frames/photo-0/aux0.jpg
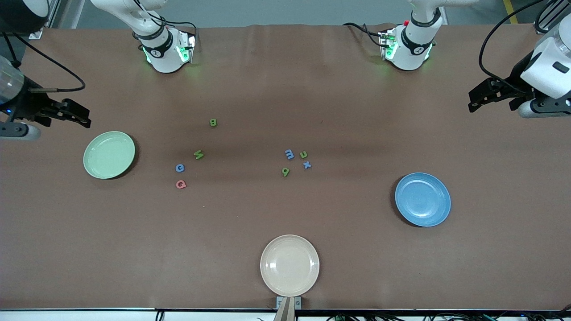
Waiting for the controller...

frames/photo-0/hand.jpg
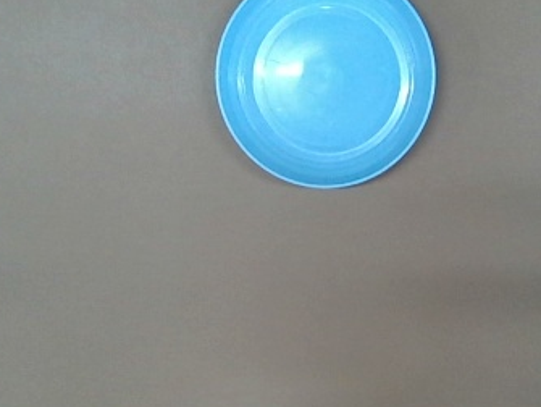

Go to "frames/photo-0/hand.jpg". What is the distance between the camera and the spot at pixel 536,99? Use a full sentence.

The camera's distance to the spot at pixel 536,99 comes out to 570 millimeters.

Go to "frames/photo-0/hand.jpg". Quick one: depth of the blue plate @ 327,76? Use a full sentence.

In camera coordinates, the blue plate @ 327,76 has a depth of 587 millimeters.

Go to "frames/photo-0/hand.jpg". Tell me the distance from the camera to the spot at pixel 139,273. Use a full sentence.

The spot at pixel 139,273 sits 646 millimeters from the camera.

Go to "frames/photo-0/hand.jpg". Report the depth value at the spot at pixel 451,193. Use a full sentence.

The spot at pixel 451,193 appears at a camera distance of 593 millimeters.

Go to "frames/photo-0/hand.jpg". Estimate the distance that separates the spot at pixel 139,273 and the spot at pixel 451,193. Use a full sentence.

The spot at pixel 451,193 lies at a distance from the spot at pixel 139,273 of about 320 millimeters.

